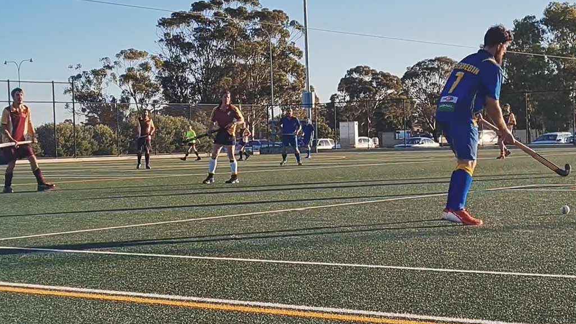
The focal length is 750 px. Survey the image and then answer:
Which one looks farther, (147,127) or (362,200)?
(147,127)

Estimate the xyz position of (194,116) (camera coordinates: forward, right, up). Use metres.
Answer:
(50.50, -6.26, 3.01)

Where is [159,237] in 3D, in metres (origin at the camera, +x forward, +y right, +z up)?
(7.09, -1.20, -0.70)

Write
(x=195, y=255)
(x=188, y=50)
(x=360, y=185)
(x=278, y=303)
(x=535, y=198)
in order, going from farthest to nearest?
(x=188, y=50), (x=360, y=185), (x=535, y=198), (x=195, y=255), (x=278, y=303)

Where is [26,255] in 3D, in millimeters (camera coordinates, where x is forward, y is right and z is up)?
(6238, -2137, -761)

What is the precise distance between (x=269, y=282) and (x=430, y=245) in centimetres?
176

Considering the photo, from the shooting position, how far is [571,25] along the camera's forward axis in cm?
7203

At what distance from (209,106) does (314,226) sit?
4447 centimetres

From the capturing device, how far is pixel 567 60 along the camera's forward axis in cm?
7017

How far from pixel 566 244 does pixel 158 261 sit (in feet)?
10.5

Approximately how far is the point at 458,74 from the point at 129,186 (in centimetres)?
873

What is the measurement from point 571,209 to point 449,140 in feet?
5.48

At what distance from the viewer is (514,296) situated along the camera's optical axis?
419cm

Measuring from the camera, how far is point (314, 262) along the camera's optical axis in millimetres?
5466

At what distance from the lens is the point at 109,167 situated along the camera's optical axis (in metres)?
26.7

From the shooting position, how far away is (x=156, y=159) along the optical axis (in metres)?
37.2

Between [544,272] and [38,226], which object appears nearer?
[544,272]

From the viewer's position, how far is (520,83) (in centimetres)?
7158

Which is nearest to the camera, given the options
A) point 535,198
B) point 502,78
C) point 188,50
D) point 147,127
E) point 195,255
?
point 195,255

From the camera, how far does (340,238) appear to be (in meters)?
6.61

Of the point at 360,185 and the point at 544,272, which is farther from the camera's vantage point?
the point at 360,185

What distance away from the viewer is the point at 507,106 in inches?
955

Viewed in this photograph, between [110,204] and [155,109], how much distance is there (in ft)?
126
